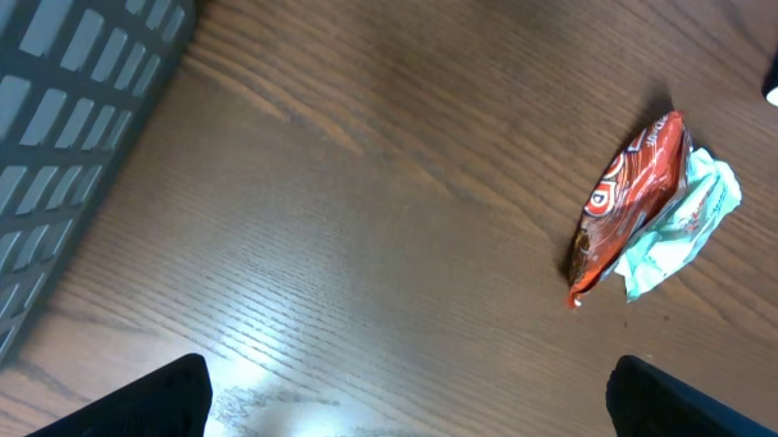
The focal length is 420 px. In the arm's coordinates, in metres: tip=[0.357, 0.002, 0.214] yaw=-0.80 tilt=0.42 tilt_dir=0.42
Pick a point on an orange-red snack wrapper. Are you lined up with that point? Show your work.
Orange-red snack wrapper: at (642, 183)
Going straight down, the gripper lands at: (362, 256)
Offset right in the image ≈ 0.208 m
Offset up in the image ≈ 0.057 m
Image right, in the arm's axes = (cos(yaw), sin(yaw)) = (cos(-0.80), sin(-0.80)) = (0.697, -0.717)
Image up, in the arm's axes = (-sin(yaw), cos(yaw)) = (0.717, 0.697)
Move = offset right × image right + offset up × image up = 0.208 × (0.697, -0.717) + 0.057 × (0.717, 0.697) = (0.186, -0.109) m
Target = tip + move = (0.357, 0.002) + (0.186, -0.109) = (0.543, -0.107) m
Length of the move = √(0.186² + (-0.109)²) = 0.216 m
Lined up (within 0.02 m)? 0.216 ≥ 0.02, so no
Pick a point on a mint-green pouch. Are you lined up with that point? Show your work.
Mint-green pouch: at (663, 247)
Going straight down, the gripper lands at: (362, 256)
Offset right in the image ≈ 0.216 m
Offset up in the image ≈ 0.010 m
Image right, in the arm's axes = (cos(yaw), sin(yaw)) = (cos(-0.80), sin(-0.80)) = (0.697, -0.717)
Image up, in the arm's axes = (-sin(yaw), cos(yaw)) = (0.717, 0.697)
Move = offset right × image right + offset up × image up = 0.216 × (0.697, -0.717) + 0.010 × (0.717, 0.697) = (0.158, -0.148) m
Target = tip + move = (0.357, 0.002) + (0.158, -0.148) = (0.515, -0.146) m
Length of the move = √(0.158² + (-0.148)²) = 0.216 m
Lined up (within 0.02 m)? 0.216 ≥ 0.02, so no
